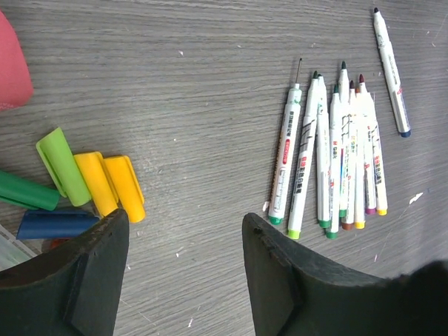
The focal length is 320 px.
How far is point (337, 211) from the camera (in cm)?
28.2
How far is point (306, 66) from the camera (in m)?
0.246
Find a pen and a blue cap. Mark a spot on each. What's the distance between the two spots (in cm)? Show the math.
Pen: pixel (393, 81), depth ≈ 29.3 cm
Blue cap: pixel (44, 225), depth ≈ 16.3 cm
Offset across the image ≈ 28.7 cm
Depth offset = 29.3 - 16.3 = 13.0 cm
Distance = √(offset across the image² + depth offset²) = √(28.7² + 13.0²) = 31.5 cm
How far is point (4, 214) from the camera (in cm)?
16.2
